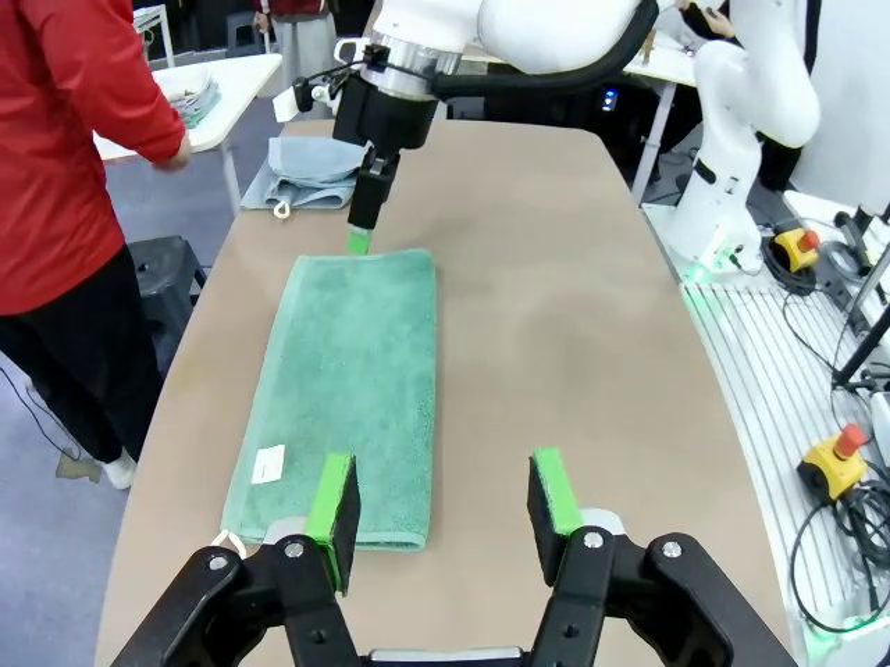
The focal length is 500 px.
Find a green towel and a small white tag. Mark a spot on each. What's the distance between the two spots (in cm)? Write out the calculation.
Green towel: pixel (348, 378), depth ~ 49.0 cm
Small white tag: pixel (270, 459), depth ~ 42.4 cm
Difference in the image plane ~ 9.1 cm
Depth difference = 49.0 - 42.4 = 6.6 cm
Total distance = sqrt(difference in the image plane**2 + depth difference**2) = sqrt(9.1**2 + 6.6**2) = 11.2 cm
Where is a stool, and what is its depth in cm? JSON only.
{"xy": [168, 267], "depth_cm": 128.2}
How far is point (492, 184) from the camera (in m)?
0.74
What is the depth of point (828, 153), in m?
2.12
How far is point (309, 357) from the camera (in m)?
0.50
